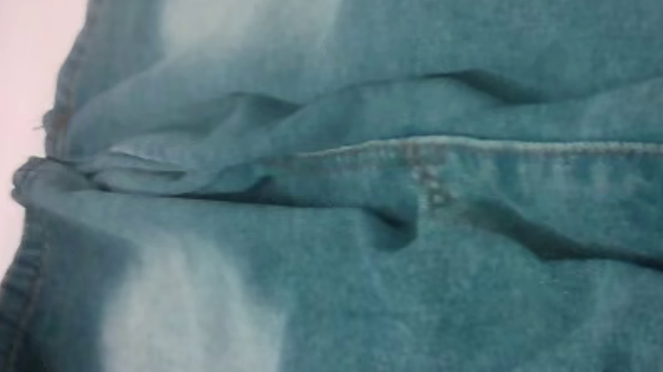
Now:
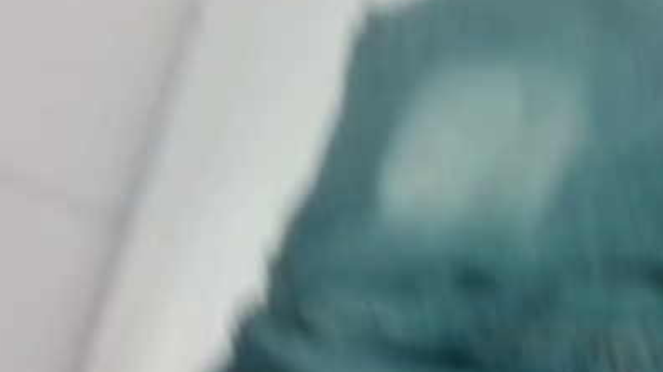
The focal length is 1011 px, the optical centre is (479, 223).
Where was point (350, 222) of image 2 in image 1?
[130, 61]
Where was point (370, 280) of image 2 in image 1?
[159, 123]
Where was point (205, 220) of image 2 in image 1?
out of view
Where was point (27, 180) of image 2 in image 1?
out of view
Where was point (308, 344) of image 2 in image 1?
[102, 199]
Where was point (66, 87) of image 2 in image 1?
out of view
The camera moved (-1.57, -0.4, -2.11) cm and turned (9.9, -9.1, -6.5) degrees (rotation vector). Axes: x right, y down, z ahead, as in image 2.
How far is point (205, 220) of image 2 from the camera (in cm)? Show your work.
Match in image 1: out of view, so can't triangulate
Estimated depth ≈ 81.4 cm
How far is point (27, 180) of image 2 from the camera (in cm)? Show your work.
Match in image 1: out of view, so can't triangulate
Estimated depth ≈ 92.4 cm
